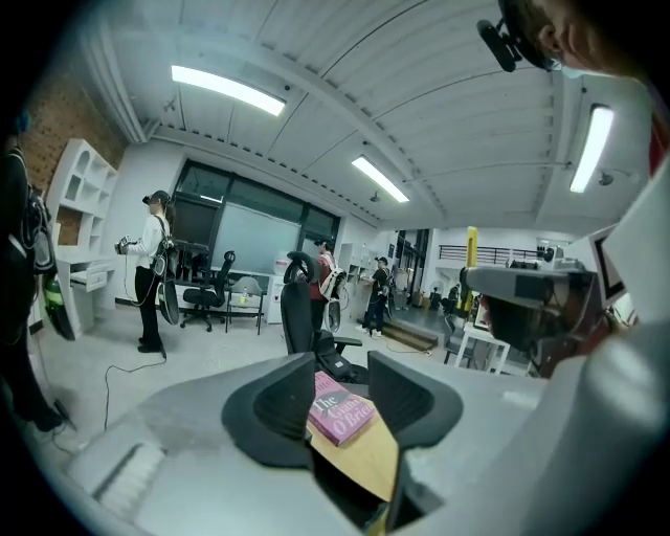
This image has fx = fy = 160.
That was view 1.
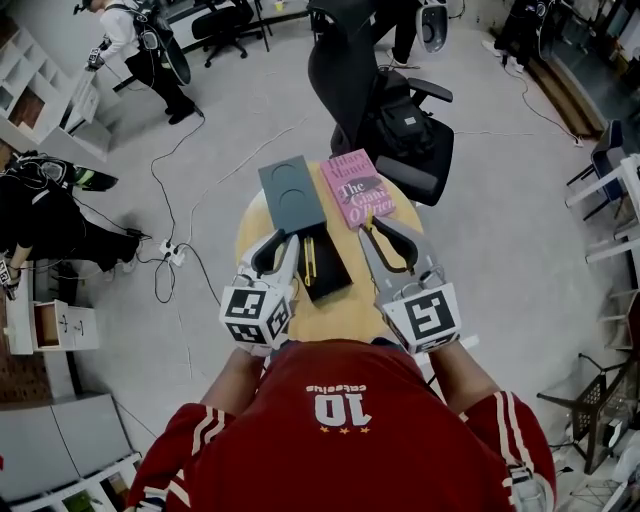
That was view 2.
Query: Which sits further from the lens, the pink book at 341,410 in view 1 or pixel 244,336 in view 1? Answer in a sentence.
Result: Of pixel 244,336 in view 1 and the pink book at 341,410 in view 1, the more distant from the viewpoint is pixel 244,336 in view 1.
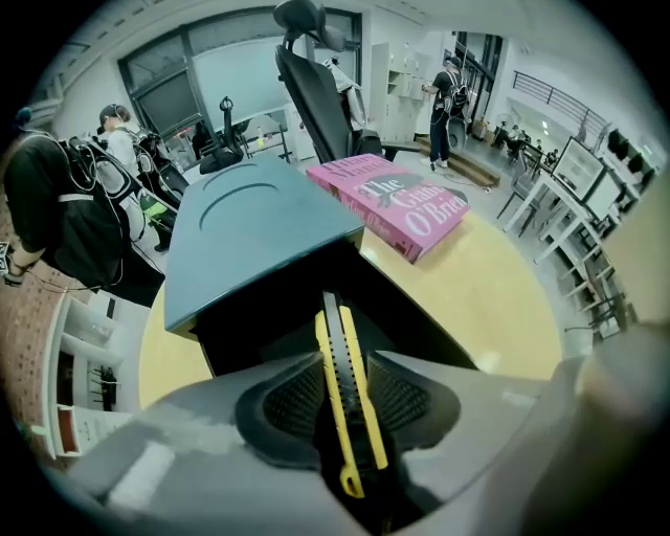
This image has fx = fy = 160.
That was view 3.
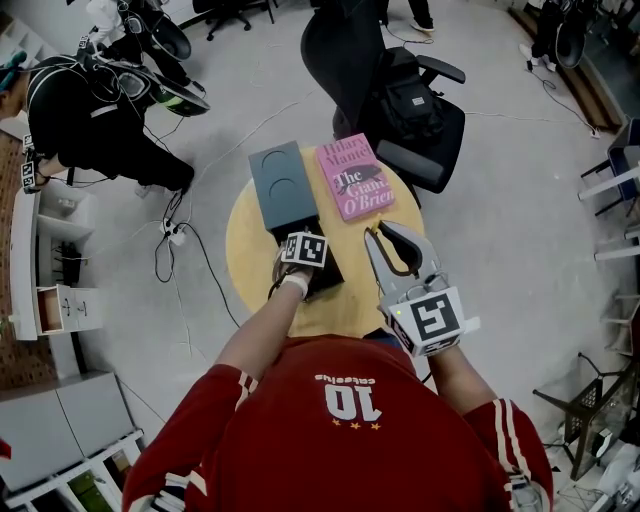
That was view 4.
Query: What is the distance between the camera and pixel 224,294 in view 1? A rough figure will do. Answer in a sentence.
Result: From the lens, pixel 224,294 in view 1 is about 2.0 m away.
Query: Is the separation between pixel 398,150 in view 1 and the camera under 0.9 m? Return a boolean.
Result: False
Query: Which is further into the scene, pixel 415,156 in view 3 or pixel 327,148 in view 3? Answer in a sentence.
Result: Comparing pixel 415,156 in view 3 with pixel 327,148 in view 3, the object at greater depth is pixel 415,156 in view 3.
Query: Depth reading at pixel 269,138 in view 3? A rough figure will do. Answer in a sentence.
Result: Seen from the camera, pixel 269,138 in view 3 lies at a depth of 1.6 m.
